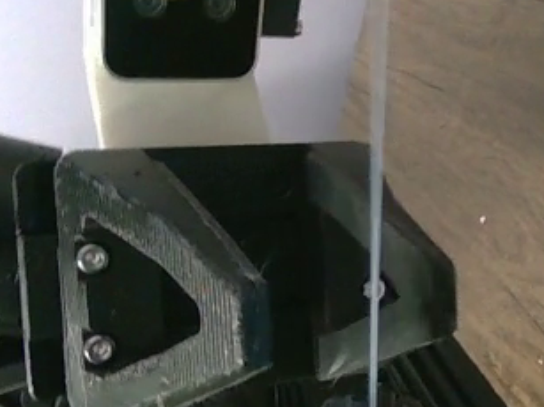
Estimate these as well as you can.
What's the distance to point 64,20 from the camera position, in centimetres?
60.5 cm.
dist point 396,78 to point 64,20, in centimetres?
29.2 cm.
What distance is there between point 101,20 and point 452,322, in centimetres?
11.7 cm.
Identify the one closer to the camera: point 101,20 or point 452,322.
Point 452,322.
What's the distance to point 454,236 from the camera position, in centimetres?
38.6 cm.
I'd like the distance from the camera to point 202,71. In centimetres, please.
19.6 cm.
